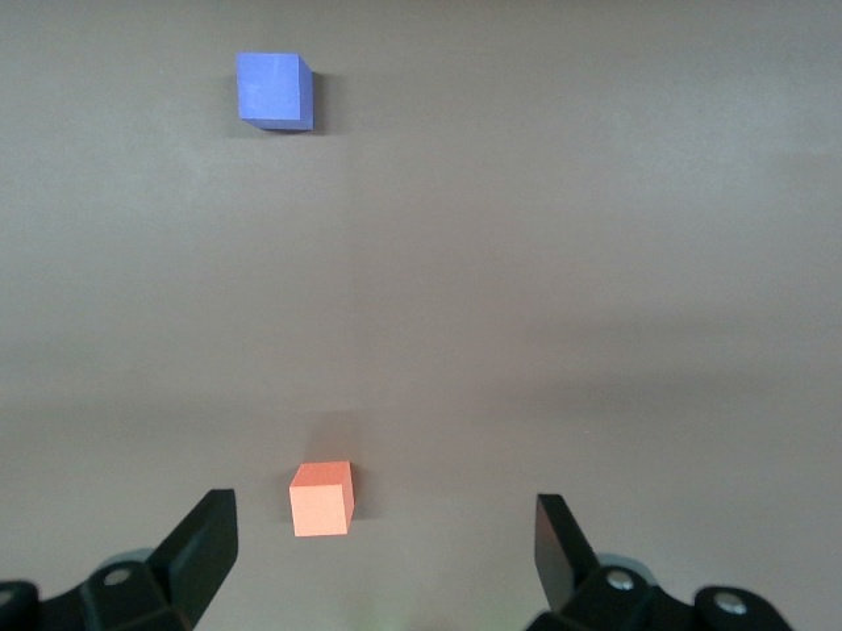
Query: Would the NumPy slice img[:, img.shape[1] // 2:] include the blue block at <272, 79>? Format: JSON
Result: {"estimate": "no"}
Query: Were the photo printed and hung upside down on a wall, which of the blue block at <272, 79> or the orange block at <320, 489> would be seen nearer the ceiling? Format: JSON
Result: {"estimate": "the orange block"}
